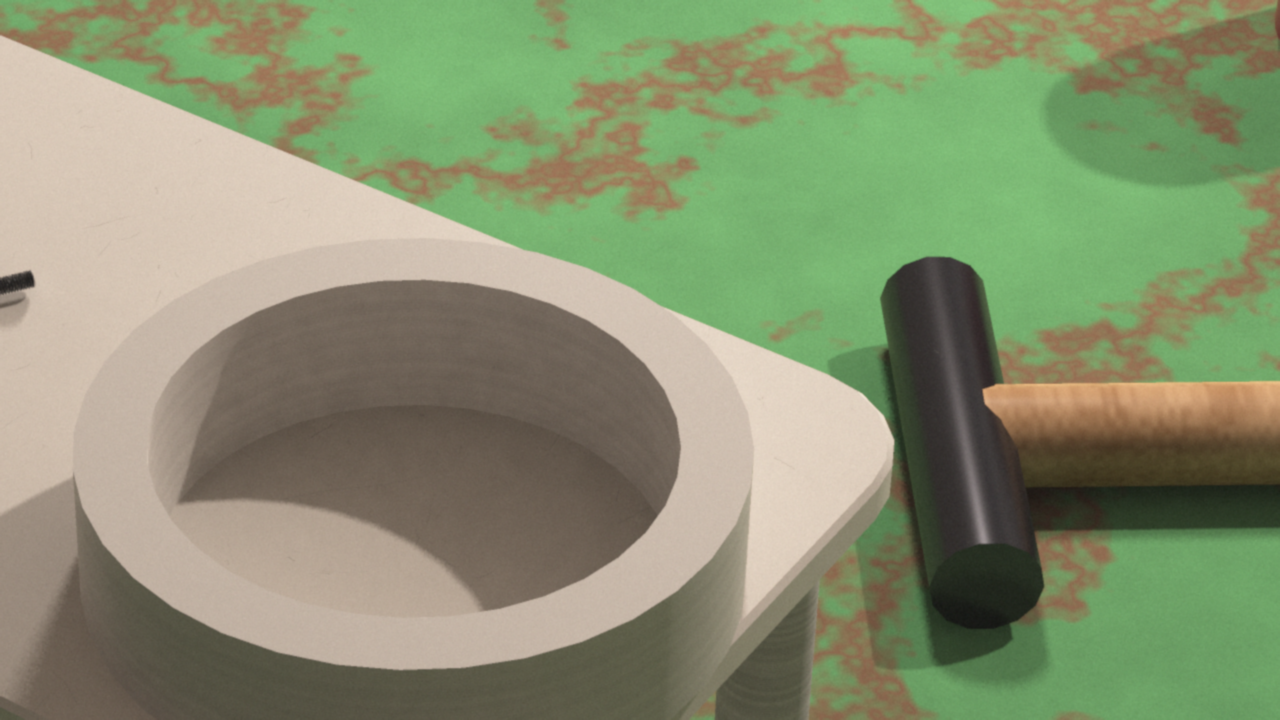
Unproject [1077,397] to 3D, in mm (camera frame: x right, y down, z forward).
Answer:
(105, 9, 1028)

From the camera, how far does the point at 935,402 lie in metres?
1.03

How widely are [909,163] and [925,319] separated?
105 mm

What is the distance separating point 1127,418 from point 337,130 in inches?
9.67

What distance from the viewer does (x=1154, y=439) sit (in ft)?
3.36

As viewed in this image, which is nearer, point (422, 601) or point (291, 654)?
point (291, 654)

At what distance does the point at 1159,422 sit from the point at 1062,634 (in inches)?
2.42

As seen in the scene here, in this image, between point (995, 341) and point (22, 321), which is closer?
point (22, 321)

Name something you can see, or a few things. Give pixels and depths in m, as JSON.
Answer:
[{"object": "hammer", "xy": [1037, 440], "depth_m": 1.023}]

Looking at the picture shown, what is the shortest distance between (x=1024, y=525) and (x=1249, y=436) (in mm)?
69

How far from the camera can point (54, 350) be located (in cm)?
66.1

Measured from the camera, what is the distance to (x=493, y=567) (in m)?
0.62

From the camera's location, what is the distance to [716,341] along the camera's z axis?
0.67m

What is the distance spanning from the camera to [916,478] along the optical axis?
101.6 centimetres

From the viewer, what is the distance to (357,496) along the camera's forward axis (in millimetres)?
636

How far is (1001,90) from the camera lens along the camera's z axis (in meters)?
1.17

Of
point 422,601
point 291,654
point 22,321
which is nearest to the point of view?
point 291,654

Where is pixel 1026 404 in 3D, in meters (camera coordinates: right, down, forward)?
(0.093, 0.011, 1.025)
